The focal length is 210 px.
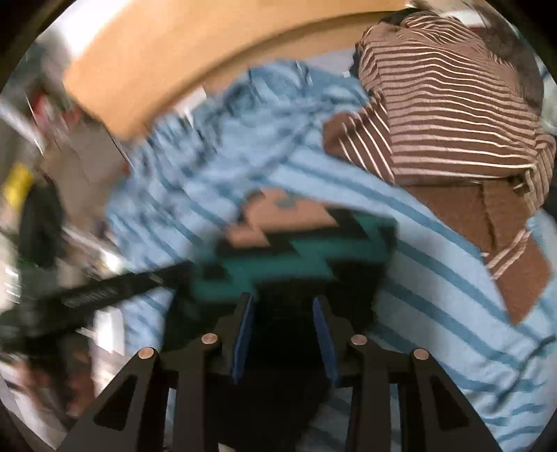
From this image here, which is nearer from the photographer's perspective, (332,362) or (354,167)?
(332,362)

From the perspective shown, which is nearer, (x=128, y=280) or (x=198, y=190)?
(x=128, y=280)

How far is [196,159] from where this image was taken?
0.33 m

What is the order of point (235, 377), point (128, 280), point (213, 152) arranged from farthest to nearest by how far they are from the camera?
point (213, 152) → point (128, 280) → point (235, 377)

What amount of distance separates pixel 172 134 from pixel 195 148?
0.386 ft

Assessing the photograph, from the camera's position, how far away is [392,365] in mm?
62

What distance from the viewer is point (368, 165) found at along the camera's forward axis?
228mm

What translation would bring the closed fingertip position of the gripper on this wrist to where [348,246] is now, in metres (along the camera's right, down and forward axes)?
(0.049, -0.031, 0.025)

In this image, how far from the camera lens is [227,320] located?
0.295 ft

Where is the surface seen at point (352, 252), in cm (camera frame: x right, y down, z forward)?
(5.3, 1.0, 15.2)

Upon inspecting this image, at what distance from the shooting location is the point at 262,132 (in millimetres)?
323

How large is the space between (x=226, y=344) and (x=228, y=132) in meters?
0.38

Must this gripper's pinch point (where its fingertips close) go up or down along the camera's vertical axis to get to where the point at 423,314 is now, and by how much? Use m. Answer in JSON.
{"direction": "down", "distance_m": 0.035}

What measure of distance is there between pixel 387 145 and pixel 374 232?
127mm

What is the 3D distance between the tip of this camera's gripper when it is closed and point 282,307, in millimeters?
17

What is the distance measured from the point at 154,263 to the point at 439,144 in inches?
16.01

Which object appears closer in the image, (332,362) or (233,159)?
(332,362)

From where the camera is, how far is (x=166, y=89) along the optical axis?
1.448 ft

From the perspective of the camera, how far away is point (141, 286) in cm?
14.7

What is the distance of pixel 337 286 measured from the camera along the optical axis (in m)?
0.14

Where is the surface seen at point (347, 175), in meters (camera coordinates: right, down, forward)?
(0.081, -0.078, 0.246)

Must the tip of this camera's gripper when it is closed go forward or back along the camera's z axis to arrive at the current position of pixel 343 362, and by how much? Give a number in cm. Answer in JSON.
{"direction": "back", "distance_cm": 6.3}

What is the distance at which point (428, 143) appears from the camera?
161 mm

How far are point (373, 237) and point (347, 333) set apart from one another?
0.314ft

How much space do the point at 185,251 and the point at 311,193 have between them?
18.7 cm

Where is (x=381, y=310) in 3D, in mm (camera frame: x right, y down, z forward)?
(95, 68, 181)

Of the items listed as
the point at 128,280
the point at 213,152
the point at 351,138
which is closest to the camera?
the point at 128,280
